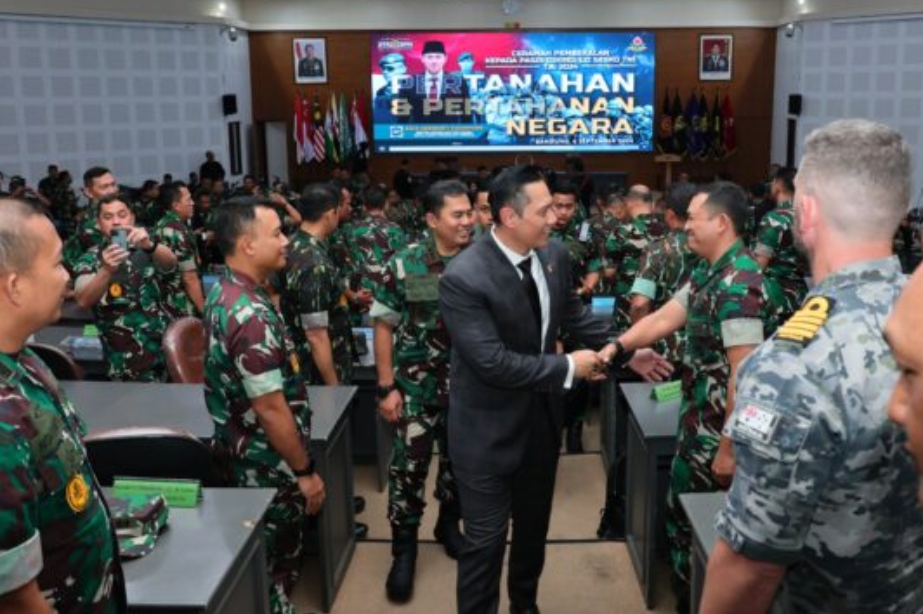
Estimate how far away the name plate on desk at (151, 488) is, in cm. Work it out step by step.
Edge pixels: (112, 489), (203, 495)
True size ≈ 29.1 cm
Size in pixels = √((203 - 112)² + (495 - 489)²) = 91 px
Focal length ≈ 780 px
Depth = focal length · true size / size in pixels = 780 · 29.1 / 91 = 249.4 cm
